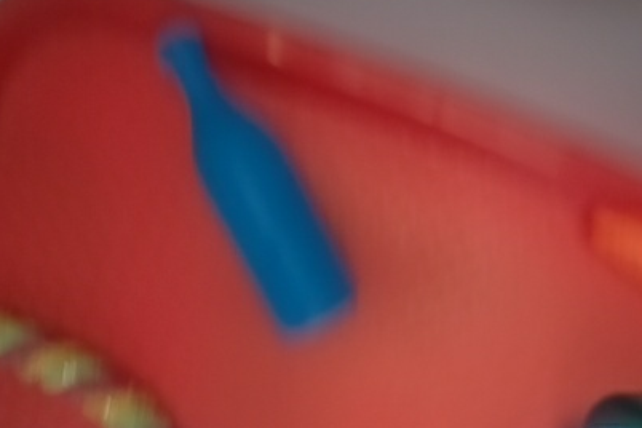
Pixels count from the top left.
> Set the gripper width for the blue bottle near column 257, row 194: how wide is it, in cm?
About 2.9cm
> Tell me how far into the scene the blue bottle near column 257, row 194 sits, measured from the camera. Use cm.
About 17.1cm
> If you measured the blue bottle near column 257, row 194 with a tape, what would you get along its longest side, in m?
About 0.112m
